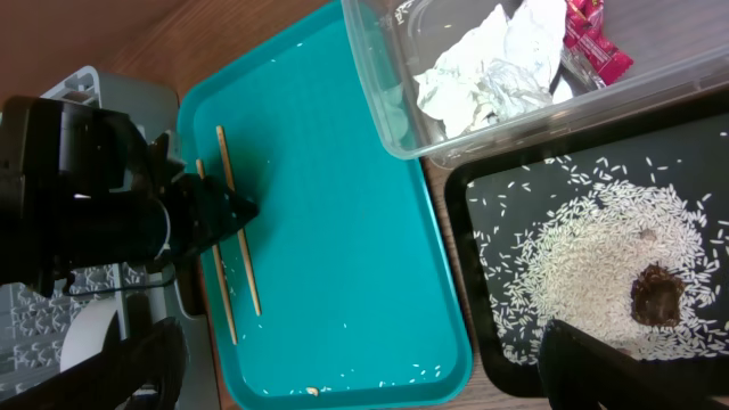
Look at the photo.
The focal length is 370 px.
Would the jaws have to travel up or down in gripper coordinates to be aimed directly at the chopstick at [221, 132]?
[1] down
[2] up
1

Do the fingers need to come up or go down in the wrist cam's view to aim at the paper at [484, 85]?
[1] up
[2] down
1

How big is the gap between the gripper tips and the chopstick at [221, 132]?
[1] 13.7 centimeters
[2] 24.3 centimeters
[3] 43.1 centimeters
3

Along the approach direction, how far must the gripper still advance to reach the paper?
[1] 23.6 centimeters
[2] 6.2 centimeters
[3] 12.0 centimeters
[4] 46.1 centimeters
1

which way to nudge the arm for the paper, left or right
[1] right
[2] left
1

